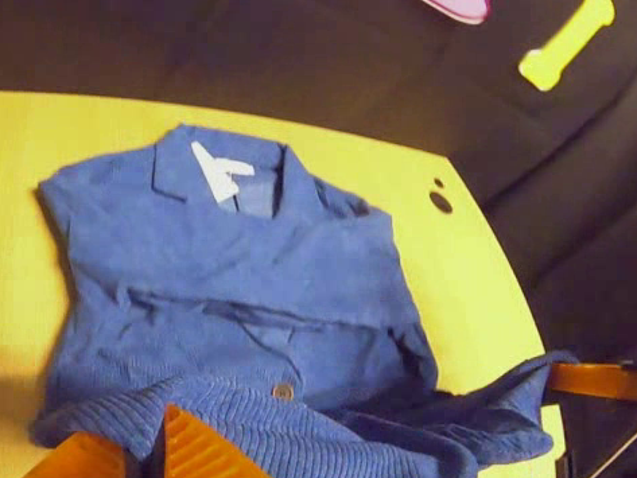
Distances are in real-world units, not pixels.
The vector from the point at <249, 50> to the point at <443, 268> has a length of 43.9 centimetres.
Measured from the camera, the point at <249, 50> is 48.8 centimetres away.
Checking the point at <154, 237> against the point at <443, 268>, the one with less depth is the point at <154, 237>.
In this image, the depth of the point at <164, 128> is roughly 52.4 centimetres.
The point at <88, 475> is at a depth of 8.5 centimetres.
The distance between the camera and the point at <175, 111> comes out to 55.3 centimetres.
